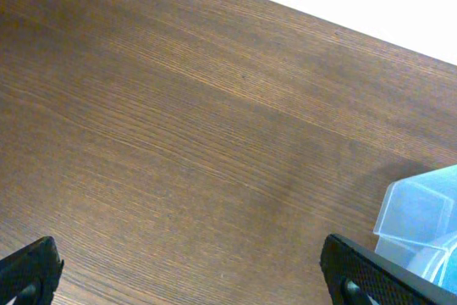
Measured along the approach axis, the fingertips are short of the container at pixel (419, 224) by 0.17 m.
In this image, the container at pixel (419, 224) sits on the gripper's right.
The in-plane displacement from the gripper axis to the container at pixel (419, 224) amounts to 0.25 m right and 0.13 m down.
